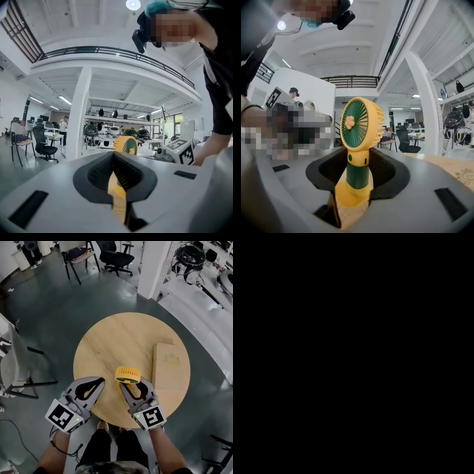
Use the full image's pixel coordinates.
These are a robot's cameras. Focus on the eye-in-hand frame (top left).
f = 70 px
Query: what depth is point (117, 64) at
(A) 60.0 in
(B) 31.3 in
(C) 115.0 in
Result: A
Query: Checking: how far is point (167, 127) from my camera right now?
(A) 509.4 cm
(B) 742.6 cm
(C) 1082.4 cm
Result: A
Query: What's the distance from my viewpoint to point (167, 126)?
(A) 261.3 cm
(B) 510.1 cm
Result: B
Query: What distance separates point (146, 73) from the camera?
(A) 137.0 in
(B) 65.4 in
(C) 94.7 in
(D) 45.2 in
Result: B
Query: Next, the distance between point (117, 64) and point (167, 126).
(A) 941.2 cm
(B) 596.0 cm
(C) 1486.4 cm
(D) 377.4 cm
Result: B
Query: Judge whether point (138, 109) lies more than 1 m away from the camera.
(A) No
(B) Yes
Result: B
